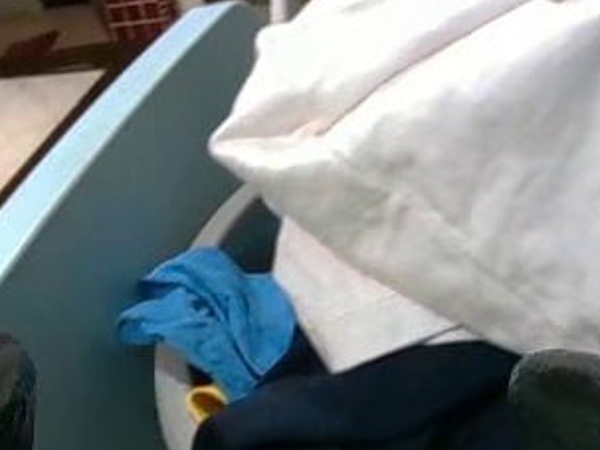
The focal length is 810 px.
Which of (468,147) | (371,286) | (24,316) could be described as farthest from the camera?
(24,316)

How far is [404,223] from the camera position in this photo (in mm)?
201

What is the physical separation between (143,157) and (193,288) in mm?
78

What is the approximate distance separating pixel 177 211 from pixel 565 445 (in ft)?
1.126

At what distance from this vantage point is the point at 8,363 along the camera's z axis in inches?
3.32

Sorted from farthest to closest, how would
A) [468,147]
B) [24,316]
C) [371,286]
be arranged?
[24,316], [371,286], [468,147]

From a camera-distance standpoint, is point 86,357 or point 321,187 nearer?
point 321,187

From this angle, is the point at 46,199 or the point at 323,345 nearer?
the point at 323,345

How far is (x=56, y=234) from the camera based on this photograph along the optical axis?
0.330 meters

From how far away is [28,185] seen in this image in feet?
1.143

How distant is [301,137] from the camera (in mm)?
213

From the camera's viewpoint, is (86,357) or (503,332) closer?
(503,332)

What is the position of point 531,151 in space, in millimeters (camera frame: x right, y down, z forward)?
(51, -16, 187)

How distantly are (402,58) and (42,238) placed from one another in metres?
0.183

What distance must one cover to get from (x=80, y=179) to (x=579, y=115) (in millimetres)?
227

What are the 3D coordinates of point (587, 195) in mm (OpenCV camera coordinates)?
(63, -6, 185)

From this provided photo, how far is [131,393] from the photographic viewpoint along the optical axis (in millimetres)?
370

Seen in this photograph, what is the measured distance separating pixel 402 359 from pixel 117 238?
0.196m

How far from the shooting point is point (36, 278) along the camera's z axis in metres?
0.317

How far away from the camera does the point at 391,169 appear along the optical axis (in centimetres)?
19.6

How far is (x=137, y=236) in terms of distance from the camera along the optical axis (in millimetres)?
385

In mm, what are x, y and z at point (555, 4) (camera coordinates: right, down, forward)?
(56, -48, 191)

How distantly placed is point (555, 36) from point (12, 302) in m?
0.215
